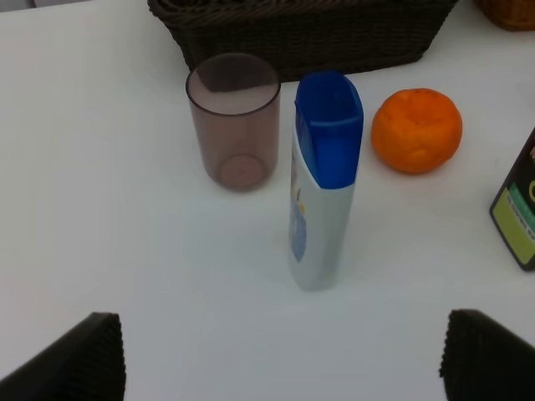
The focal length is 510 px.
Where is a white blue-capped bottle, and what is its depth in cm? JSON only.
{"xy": [329, 116], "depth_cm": 25.7}
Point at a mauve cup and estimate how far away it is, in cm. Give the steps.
Location: (232, 89)
Opposite edges: (225, 54), (256, 186)
Size in the image = sqrt((256 - 225)^2 + (186 - 54)^2) = 136 px
Actual size ≈ 11.0 cm
Depth = focal length * actual size / size in the image = 510 * 11.0 / 136 = 41.2 cm
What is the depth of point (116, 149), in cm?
46.6
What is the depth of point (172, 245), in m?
0.41
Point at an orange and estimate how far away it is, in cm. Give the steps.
Location: (416, 127)
Opposite edges: (371, 131), (461, 131)
Size in the image = 461 - 371 = 90 px
Actual size ≈ 7.2 cm
Depth = focal length * actual size / size in the image = 510 * 7.2 / 90 = 40.8 cm
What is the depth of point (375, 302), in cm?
37.9
